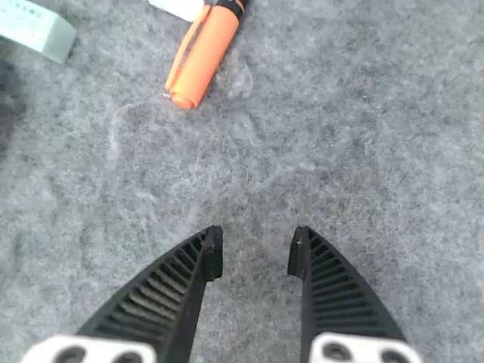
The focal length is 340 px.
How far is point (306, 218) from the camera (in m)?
0.14
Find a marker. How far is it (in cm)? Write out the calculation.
Location: (189, 79)
Endpoints: (184, 38), (222, 57)
Size in pixels = sqrt((222 - 184)^2 + (57 - 38)^2) = 42 px
Actual size ≈ 1.6 cm
Depth = focal length * actual size / size in pixels = 340 * 1.6 / 42 = 13.0 cm
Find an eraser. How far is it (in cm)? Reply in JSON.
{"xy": [27, 23], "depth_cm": 12.3}
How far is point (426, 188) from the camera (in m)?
0.14
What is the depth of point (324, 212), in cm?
13.7
